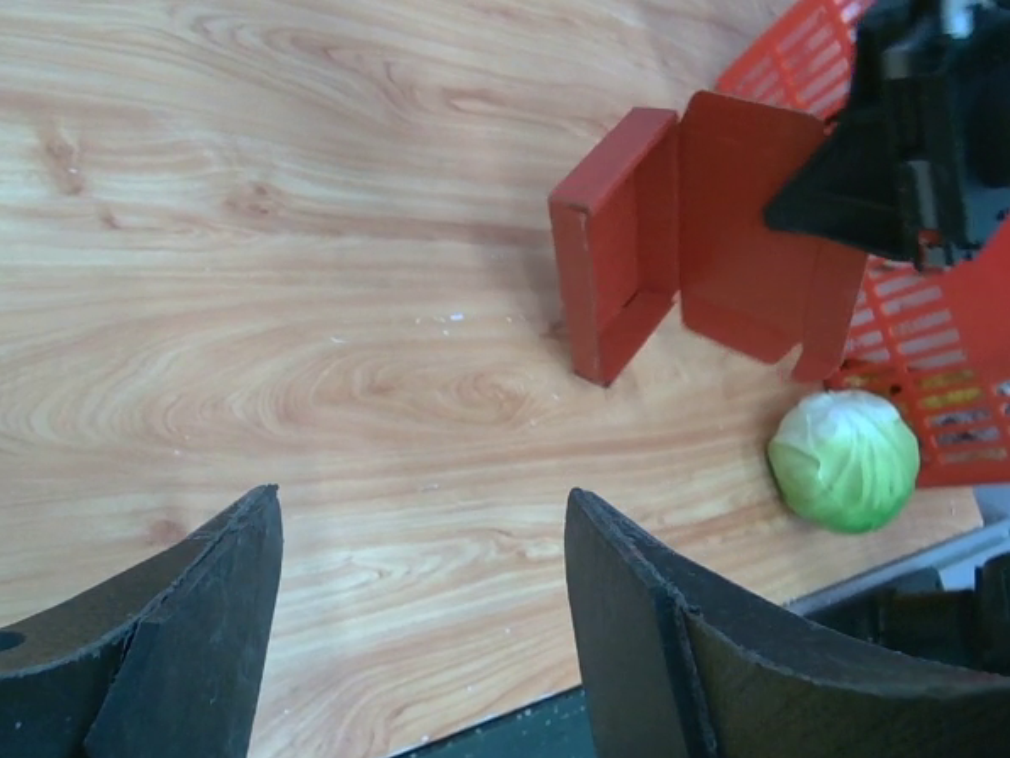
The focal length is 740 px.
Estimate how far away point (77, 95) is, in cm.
33.2
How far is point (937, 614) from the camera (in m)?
0.511
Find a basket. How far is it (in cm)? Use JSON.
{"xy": [993, 343], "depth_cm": 49.5}
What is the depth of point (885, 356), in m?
0.563
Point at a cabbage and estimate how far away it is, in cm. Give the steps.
Pixel: (843, 453)
Edges: (814, 521), (877, 395)
Size in the image = √((877 - 814)² + (521 - 395)²) = 141 px
True size ≈ 9.6 cm
Depth = focal length × true size / size in the image = 740 × 9.6 / 141 = 50.4 cm
